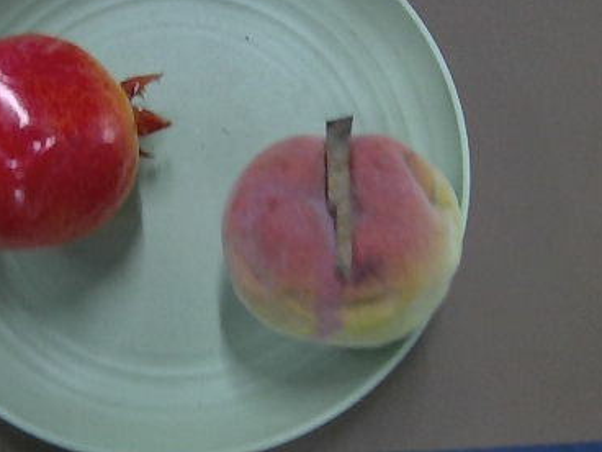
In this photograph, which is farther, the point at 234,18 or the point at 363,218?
the point at 234,18

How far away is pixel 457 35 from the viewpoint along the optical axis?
1.104 feet

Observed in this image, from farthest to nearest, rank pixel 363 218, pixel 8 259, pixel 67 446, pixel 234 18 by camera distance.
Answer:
pixel 234 18 → pixel 8 259 → pixel 67 446 → pixel 363 218

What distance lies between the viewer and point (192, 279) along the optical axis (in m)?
0.304

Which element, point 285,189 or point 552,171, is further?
point 552,171

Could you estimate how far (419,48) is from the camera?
307 millimetres

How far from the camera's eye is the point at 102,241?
302 millimetres

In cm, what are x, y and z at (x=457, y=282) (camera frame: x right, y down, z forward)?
(6.4, 2.3, 32.0)

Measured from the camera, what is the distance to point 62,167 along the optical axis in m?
0.241

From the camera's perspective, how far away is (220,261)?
0.306m

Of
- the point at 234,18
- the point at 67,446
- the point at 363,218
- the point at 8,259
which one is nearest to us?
the point at 363,218

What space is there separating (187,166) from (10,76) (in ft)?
0.298

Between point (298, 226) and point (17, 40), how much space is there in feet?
0.378

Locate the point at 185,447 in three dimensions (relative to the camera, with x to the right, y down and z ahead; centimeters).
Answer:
(-4.2, 8.2, 27.5)

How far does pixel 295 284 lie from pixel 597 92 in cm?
17.7

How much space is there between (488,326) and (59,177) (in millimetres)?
183

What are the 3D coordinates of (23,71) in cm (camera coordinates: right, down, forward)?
(-9.0, -5.1, 23.9)

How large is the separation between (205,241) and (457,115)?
0.111m

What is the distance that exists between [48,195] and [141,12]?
112mm

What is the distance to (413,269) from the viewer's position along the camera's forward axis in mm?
244

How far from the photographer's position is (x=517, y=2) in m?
0.341

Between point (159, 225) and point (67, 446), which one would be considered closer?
point (67, 446)

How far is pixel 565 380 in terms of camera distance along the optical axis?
12.56 inches
